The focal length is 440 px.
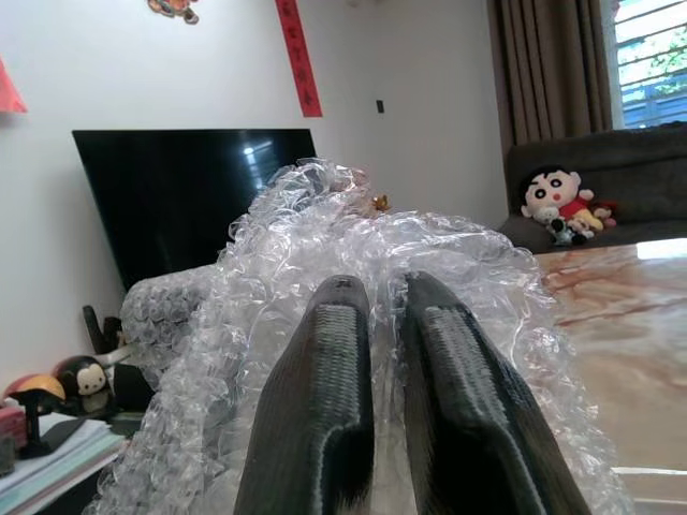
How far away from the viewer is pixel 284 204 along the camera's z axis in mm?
148

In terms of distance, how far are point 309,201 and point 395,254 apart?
0.045 m

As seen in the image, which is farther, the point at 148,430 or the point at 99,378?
the point at 99,378

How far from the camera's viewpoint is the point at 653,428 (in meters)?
0.339

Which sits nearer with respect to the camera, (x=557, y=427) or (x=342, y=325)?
(x=342, y=325)

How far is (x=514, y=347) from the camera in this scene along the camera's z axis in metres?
0.108

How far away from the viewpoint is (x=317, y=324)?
0.230 ft

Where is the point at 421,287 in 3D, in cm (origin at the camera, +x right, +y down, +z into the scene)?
(1.5, 0.6, 8.9)

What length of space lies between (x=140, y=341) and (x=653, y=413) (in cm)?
99.3

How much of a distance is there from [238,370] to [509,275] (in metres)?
0.079

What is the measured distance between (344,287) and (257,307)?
0.154 ft

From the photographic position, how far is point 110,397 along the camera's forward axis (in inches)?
39.51

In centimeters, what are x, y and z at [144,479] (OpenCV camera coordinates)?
(-6.1, 6.7, 13.1)

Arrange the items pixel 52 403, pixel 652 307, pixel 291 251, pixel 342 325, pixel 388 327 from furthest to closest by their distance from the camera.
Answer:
pixel 52 403 > pixel 652 307 > pixel 291 251 > pixel 388 327 > pixel 342 325

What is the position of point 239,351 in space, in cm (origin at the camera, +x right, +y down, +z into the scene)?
(-3.0, 2.6, 12.1)

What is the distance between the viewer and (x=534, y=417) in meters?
0.060

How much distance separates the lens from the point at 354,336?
0.221ft

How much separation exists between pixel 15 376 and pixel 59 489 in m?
0.403

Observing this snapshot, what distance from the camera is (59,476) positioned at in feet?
2.386

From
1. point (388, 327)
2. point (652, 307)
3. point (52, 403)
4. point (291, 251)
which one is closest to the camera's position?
point (388, 327)

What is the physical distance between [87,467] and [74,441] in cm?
6.6

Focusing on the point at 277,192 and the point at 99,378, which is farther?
the point at 99,378

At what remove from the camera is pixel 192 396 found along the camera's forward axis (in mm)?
127
